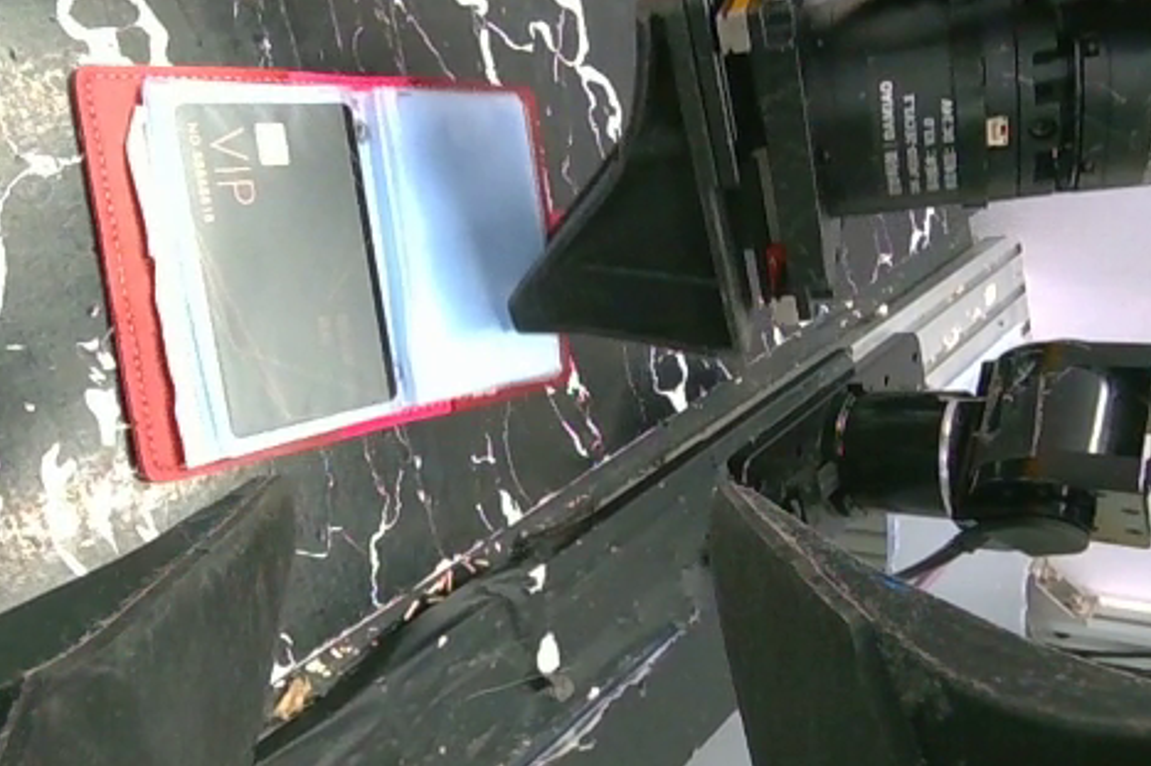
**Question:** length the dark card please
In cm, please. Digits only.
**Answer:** 8.5

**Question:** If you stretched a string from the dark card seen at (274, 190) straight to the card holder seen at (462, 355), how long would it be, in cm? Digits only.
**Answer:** 7.9

